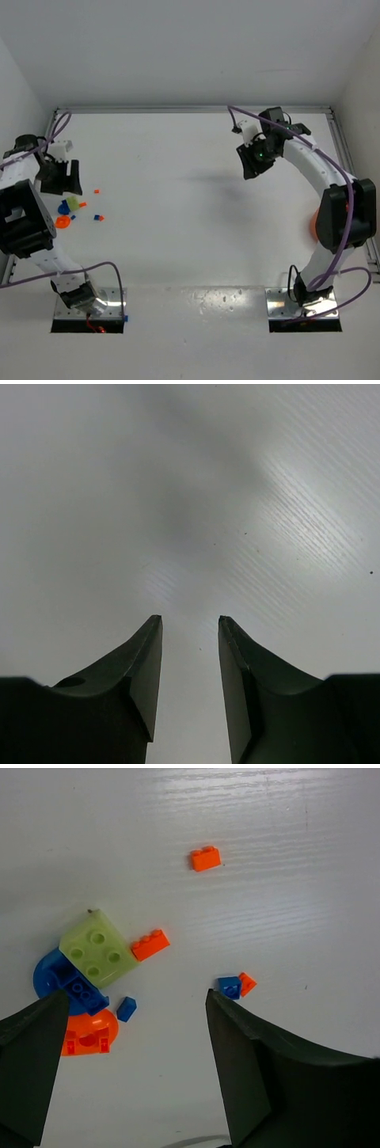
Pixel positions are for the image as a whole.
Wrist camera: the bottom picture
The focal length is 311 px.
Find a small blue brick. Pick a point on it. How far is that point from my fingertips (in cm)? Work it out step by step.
Where the fingertips would meet: at (136, 997), depth ≈ 14.9 cm
Small blue brick: at (126, 1007), depth ≈ 22.6 cm
Ahead = object depth − fingertip depth = 22.6 − 14.9 = 7.7 cm
Right of the fingertips ≈ -1.1 cm
Down from the fingertips ≈ 1.8 cm
Distance = √(ahead² + right² + down²) = √(7.7² + (-1.1)² + 1.8²) = 8.0 cm
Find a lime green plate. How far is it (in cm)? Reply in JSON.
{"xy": [95, 952], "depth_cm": 18.9}
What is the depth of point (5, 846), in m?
0.17
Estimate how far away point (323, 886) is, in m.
0.22
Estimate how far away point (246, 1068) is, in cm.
9.0
